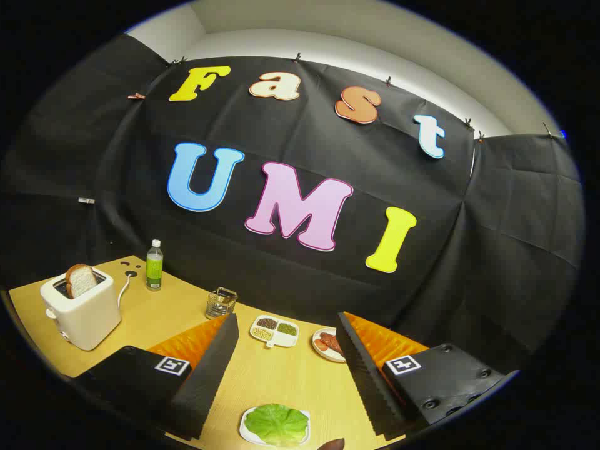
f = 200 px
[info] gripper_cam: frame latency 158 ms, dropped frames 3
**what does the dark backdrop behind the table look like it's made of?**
it looks like black fabric, hung up with clips.

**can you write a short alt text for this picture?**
fisheye view of a two-fingered gripper over a table with food and a toaster, in front of a black backdrop with colourful letters.

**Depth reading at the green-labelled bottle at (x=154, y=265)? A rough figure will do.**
56 cm

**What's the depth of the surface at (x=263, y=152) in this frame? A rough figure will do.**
71 cm

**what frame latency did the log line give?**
the log gives a frame latency of 158 ms.

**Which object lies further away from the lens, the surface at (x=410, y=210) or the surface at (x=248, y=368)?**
the surface at (x=410, y=210)

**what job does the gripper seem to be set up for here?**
it seems to be set up for making some food, maybe a sandwich, though it isn't holding anything yet.

